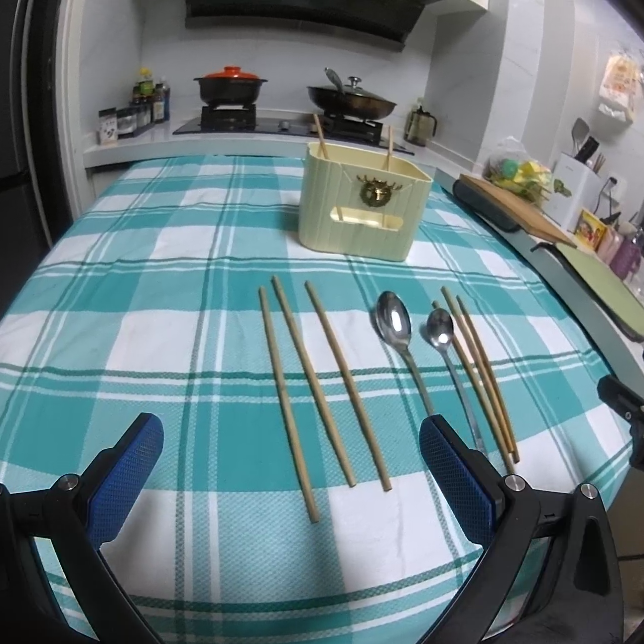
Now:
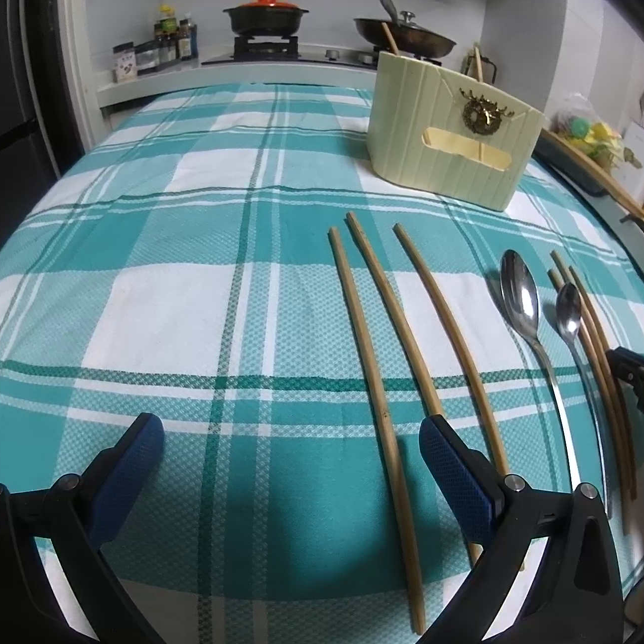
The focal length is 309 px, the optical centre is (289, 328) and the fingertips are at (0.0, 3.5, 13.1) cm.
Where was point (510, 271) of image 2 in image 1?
[384, 306]
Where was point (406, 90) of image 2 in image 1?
[318, 181]
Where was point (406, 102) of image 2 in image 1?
[318, 190]
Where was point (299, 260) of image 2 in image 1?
[239, 308]
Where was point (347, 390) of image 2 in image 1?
[263, 379]
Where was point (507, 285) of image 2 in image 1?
[381, 316]
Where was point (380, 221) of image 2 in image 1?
[296, 279]
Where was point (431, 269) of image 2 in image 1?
[326, 309]
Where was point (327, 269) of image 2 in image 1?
[256, 313]
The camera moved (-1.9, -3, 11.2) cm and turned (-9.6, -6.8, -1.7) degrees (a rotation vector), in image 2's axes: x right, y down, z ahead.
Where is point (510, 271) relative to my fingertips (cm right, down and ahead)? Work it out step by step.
Same point in image 1: (384, 306)
Lens distortion: too large to triangulate
Estimated depth ≈ 16.6 cm
Right of the camera ≈ 14.9 cm
Down from the camera ≈ -3.9 cm
From the fingertips = (right, down, depth) - fingertips = (14.9, -3.9, 16.6) - (0.0, 3.5, 13.1) = (14.9, -7.4, 3.5) cm
Would the fingertips close on that exact spot? no
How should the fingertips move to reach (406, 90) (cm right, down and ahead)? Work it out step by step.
Same point in image 1: (318, 181)
Lens distortion: too large to triangulate
Estimated depth ≈ 18.3 cm
Right of the camera ≈ 9.6 cm
Down from the camera ≈ -19.6 cm
From the fingertips = (right, down, depth) - fingertips = (9.6, -19.6, 18.3) - (0.0, 3.5, 13.1) = (9.6, -23.1, 5.2) cm
Would the fingertips close on that exact spot? no
